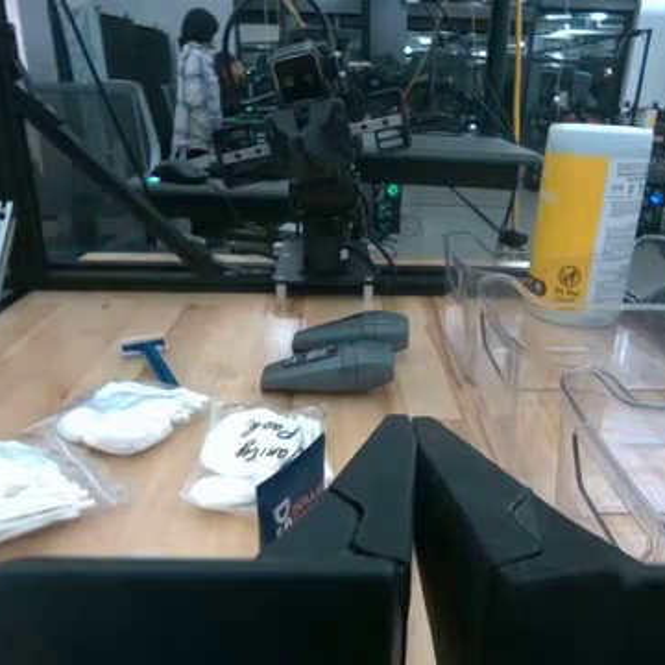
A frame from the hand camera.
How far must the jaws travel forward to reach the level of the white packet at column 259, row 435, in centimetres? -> 24.7 centimetres
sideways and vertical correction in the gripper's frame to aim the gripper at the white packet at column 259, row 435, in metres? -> 0.079 metres left, 0.142 metres down
